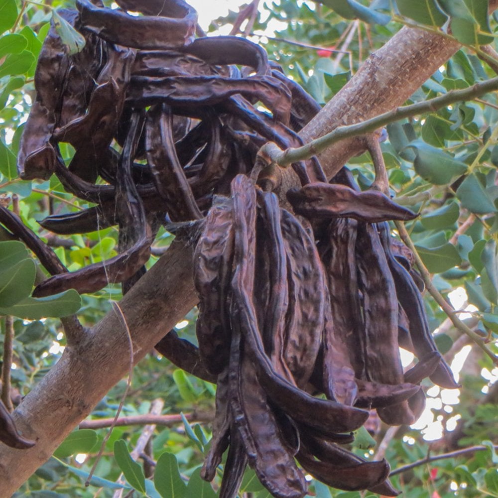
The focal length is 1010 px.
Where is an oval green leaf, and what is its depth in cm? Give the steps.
Position in the image: (129, 466)
Edges: (115, 441), (143, 492)
Apparent size = sqrt((143 - 115)^2 + (492 - 441)^2) = 58 px
Actual size ≈ 4.5 cm
Depth = focal length * actual size / apparent size = 1010 * 4.5 / 58 = 78.4 cm
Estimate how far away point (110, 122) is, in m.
0.676
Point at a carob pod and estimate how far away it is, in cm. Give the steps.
Position in the image: (251, 334)
Edges: (233, 181), (319, 430)
Apparent size = sqrt((319 - 233)^2 + (430 - 181)^2) = 263 px
Actual size ≈ 14.7 cm
Depth = focal length * actual size / apparent size = 1010 * 14.7 / 263 = 56.5 cm
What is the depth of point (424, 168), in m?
0.738
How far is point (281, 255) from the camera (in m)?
0.611
